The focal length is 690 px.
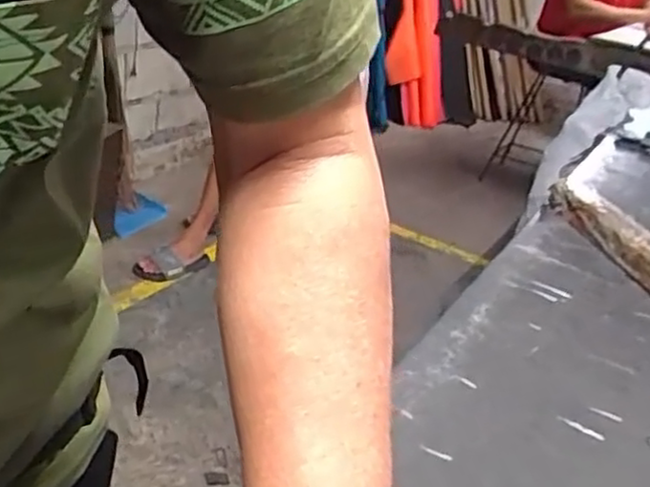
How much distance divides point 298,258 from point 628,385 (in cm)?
36.4

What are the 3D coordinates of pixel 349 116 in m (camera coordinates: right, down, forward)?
(0.010, -0.057, 0.319)

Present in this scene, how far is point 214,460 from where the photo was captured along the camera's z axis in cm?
158.6

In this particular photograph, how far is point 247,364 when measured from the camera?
0.958 ft

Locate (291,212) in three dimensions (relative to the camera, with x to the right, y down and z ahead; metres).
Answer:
(-0.016, -0.014, 0.304)

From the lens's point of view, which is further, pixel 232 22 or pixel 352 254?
pixel 352 254

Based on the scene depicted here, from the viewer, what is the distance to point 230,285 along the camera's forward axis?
30.9cm

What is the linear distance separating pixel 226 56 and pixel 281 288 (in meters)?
0.098

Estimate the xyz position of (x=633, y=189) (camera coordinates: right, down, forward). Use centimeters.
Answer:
(43.5, -8.0, 110.0)

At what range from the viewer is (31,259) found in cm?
28.5

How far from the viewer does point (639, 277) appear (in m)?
0.733

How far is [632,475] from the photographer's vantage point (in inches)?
19.01

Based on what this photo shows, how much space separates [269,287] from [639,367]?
413mm

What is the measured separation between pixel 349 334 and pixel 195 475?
1.373 metres

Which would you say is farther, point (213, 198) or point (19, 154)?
point (213, 198)

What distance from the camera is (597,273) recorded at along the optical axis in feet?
2.428

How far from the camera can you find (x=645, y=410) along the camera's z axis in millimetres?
546

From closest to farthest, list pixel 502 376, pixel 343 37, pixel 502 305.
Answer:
pixel 343 37 → pixel 502 376 → pixel 502 305

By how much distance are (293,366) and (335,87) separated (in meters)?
0.118

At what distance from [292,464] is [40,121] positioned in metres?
0.167

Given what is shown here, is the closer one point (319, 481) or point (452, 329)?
point (319, 481)

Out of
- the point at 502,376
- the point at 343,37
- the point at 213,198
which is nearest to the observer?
the point at 343,37

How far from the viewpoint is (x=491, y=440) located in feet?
1.557
